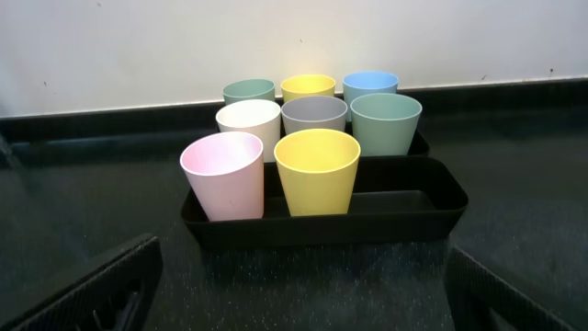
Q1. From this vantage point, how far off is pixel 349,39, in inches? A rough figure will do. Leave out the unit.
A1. 19

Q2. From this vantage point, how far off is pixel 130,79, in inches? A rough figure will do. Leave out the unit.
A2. 20

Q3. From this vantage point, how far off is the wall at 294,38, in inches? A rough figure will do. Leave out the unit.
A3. 19

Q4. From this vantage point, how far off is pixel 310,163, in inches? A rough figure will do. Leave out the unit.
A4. 12

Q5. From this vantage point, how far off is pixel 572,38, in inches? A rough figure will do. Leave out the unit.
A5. 19

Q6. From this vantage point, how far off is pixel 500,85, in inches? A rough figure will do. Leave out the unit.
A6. 20

